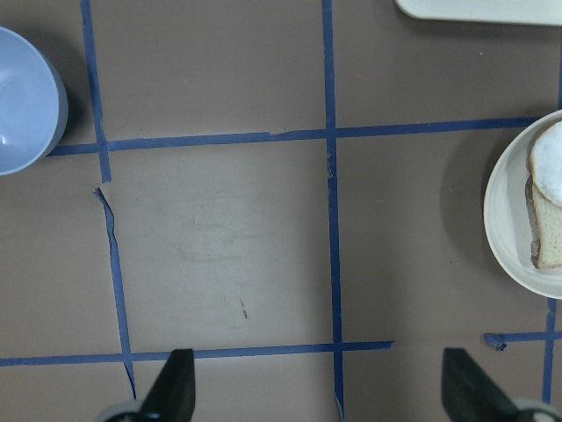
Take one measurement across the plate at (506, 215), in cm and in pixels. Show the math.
Actual size ≈ 15.6 cm
Opposite edges: (522, 132), (522, 285)
Size in pixels = 285 - 132 = 153 px
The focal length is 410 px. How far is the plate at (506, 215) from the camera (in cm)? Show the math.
Distance from the camera = focal length · actual size / size in pixels = 410 · 15.6 / 153 = 41.8 cm
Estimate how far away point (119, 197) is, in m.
0.44
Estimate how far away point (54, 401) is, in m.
0.47
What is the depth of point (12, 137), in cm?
41.8
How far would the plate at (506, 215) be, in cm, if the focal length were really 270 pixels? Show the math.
Distance from the camera = focal length · actual size / size in pixels = 270 · 15.6 / 153 = 27.5 cm
